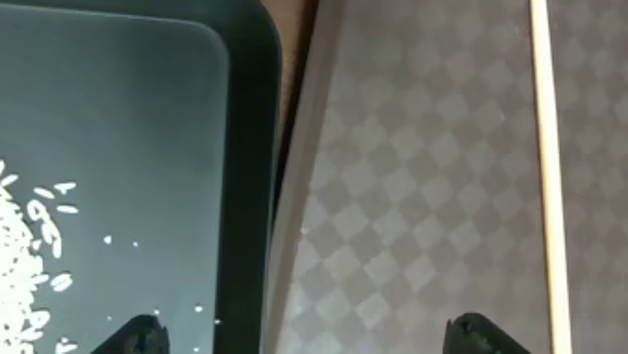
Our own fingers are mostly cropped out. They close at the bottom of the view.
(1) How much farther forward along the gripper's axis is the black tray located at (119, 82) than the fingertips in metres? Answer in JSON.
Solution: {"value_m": 0.129}
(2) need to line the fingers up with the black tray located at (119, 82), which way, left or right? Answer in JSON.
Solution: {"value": "left"}
